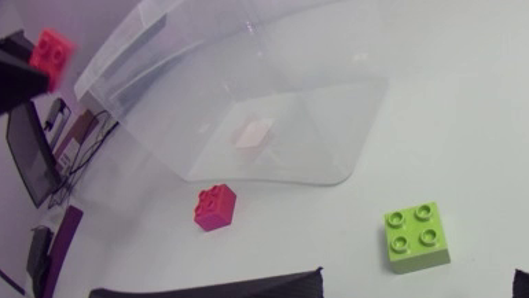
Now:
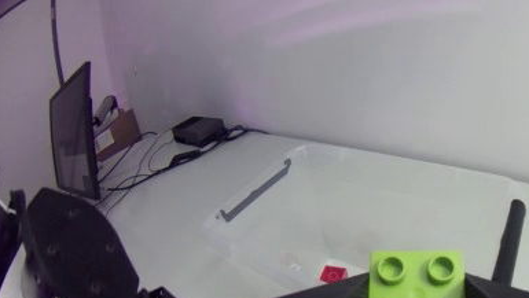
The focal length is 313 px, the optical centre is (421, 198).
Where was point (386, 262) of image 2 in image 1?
moved
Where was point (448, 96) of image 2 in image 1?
out of view
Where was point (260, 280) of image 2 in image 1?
[174, 155]
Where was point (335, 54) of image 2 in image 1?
out of view
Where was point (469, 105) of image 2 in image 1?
out of view
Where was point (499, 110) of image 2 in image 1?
out of view
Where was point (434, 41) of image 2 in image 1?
out of view
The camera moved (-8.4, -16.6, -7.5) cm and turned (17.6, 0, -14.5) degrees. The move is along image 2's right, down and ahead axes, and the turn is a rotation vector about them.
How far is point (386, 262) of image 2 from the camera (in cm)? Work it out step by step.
Match in image 1: it moved, so can't triangulate
Depth by eye ~ 11.2 cm
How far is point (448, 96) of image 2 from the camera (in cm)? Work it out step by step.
Match in image 1: out of view, so can't triangulate
Depth by eye ~ 61.5 cm
